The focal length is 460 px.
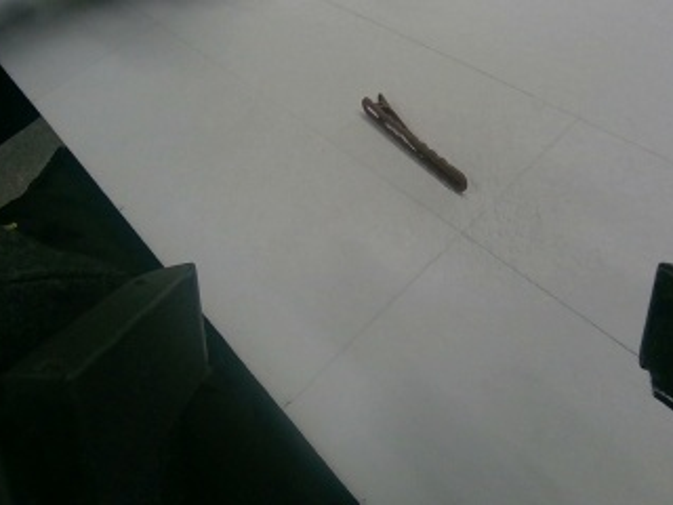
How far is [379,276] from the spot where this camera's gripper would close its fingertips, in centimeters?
9.5

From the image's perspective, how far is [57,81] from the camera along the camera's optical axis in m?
0.352

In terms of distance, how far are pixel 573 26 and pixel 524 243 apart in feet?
0.514

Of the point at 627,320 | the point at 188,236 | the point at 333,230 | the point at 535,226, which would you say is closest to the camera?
the point at 627,320

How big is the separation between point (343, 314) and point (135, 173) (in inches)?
6.40

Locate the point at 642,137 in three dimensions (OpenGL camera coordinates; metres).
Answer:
(0.149, 0.056, -0.209)

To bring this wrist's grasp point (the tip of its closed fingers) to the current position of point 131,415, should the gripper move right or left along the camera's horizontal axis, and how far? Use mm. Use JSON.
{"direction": "left", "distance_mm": 49}

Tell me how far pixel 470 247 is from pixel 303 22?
217 mm

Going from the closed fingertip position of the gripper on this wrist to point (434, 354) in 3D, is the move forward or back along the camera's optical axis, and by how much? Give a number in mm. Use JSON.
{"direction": "forward", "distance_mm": 70}

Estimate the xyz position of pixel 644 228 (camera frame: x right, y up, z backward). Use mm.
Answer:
(134, 10, -186)

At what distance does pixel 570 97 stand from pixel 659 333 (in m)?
0.187

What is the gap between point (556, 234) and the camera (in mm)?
194

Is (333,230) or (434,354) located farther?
(333,230)

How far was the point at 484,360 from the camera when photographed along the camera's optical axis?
0.175 m

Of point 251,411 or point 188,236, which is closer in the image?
point 251,411

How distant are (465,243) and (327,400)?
0.091 metres

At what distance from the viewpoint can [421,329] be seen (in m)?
0.188

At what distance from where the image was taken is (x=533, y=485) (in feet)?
0.493

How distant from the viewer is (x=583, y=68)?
0.241 metres

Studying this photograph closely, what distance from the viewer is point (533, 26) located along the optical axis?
26.7 centimetres

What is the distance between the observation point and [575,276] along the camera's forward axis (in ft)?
0.600

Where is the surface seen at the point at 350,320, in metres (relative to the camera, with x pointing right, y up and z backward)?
(0.006, -0.030, -0.198)

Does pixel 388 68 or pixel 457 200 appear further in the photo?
pixel 388 68

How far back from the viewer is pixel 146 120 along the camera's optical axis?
304 millimetres

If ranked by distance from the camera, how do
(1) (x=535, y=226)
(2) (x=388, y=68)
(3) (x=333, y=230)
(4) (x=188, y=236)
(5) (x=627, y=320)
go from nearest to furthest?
(5) (x=627, y=320)
(1) (x=535, y=226)
(3) (x=333, y=230)
(4) (x=188, y=236)
(2) (x=388, y=68)

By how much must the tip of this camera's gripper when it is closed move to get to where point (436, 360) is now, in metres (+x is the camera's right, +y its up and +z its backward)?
(0.021, -0.037, -0.069)

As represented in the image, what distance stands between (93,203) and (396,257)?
0.194 meters
